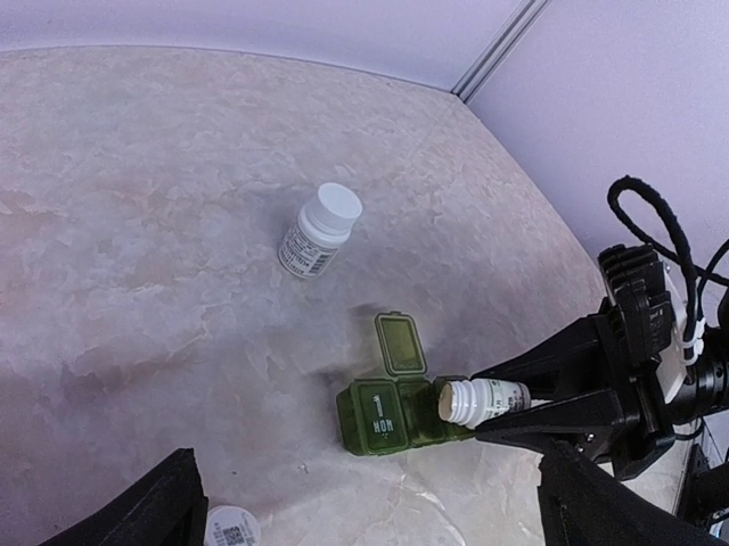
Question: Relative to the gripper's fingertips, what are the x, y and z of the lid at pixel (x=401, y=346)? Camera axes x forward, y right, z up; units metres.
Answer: [0.144, 0.020, 0.007]

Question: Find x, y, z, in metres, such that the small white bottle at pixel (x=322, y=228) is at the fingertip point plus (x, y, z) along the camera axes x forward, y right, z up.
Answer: [0.132, -0.026, 0.077]

